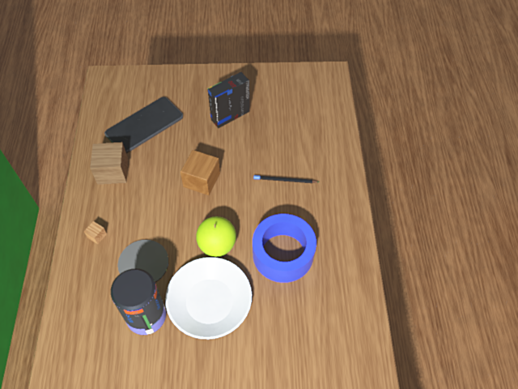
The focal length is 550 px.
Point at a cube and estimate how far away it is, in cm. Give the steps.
Pixel: (200, 172)
Endpoints: (194, 189), (206, 154)
Size in pixels = √((206 - 194)² + (189 - 154)²) = 37 px
True size ≈ 7.0 cm
Distance from the camera = focal length × true size / size in pixels = 550 × 7.0 / 37 = 104.1 cm
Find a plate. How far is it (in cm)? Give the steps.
Pixel: (208, 298)
Endpoints: (166, 298), (251, 298)
Size in pixels = 251 - 166 = 85 px
True size ≈ 14.0 cm
Distance from the camera = focal length × true size / size in pixels = 550 × 14.0 / 85 = 90.6 cm
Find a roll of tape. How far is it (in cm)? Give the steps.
Pixel: (288, 229)
Endpoints: (284, 214), (284, 282)
Size in pixels = 282 - 214 = 68 px
True size ≈ 11.7 cm
Distance from the camera = focal length × true size / size in pixels = 550 × 11.7 / 68 = 94.6 cm
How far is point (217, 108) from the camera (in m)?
1.066
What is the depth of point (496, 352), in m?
1.507
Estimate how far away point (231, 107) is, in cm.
109.1
